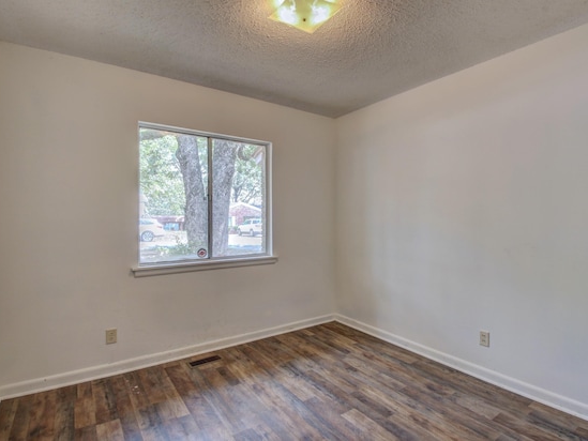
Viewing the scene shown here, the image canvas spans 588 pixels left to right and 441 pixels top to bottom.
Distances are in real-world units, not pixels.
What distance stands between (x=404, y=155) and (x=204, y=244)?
6.71 feet

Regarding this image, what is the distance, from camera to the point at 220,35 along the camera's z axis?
7.03 ft

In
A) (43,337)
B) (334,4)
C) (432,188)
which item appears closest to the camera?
(334,4)

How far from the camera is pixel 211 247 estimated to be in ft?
10.1

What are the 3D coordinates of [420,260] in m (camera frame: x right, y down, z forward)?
(1.14, 0.36, 2.91)

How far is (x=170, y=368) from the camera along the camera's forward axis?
105 inches

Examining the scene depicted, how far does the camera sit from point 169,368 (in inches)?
105

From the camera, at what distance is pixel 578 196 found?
1960 mm

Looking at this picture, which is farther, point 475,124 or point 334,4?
point 475,124

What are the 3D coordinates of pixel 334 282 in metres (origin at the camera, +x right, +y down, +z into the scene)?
(0.49, 0.73, 3.87)

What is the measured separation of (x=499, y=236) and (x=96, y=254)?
300 cm

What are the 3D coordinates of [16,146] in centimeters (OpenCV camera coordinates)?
(-186, -50, 227)

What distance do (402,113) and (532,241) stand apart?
1580 mm

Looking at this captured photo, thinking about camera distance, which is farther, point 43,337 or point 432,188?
point 432,188

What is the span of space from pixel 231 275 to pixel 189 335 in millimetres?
632

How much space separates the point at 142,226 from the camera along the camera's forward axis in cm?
276

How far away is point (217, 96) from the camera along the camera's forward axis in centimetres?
306

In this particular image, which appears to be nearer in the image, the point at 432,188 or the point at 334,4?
the point at 334,4

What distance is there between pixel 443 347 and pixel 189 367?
211 cm

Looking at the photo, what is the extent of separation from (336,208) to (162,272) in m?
2.01

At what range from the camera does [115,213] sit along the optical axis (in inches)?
102

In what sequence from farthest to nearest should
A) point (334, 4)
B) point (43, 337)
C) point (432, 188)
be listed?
point (432, 188) > point (43, 337) > point (334, 4)

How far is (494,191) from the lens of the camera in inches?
93.4
